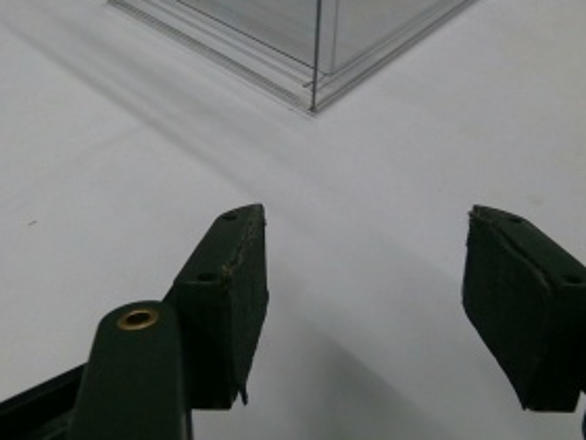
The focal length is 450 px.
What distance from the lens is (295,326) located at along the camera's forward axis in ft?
0.464

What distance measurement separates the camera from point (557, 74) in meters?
0.237

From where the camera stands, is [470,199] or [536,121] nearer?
[470,199]

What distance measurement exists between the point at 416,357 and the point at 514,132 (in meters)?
0.127

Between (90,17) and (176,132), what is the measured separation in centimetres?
11.3

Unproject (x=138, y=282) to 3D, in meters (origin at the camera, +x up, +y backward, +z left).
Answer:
(-0.020, -0.151, 0.050)

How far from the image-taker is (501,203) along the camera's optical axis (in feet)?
0.578

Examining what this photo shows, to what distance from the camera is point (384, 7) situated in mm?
228

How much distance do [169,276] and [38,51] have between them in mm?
158

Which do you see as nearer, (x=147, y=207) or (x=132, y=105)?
(x=147, y=207)

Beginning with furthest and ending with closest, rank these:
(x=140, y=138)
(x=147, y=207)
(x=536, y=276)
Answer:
(x=140, y=138), (x=147, y=207), (x=536, y=276)

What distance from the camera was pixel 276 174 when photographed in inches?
7.24

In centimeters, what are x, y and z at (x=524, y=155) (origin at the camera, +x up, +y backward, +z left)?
(2.9, -19.4, -10.3)

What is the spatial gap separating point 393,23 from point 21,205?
196 mm

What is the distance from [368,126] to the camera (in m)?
0.205

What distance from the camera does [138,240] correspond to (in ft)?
0.532

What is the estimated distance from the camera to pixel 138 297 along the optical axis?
14.8 centimetres

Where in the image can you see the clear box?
(305, 21)
